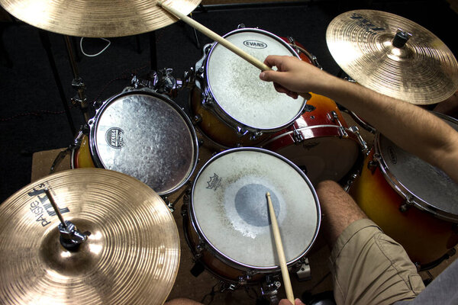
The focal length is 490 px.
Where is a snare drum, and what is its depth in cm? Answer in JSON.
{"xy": [247, 216], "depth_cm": 126.4}
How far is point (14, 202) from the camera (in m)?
1.013
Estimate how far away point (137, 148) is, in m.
1.317
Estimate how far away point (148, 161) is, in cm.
131.9
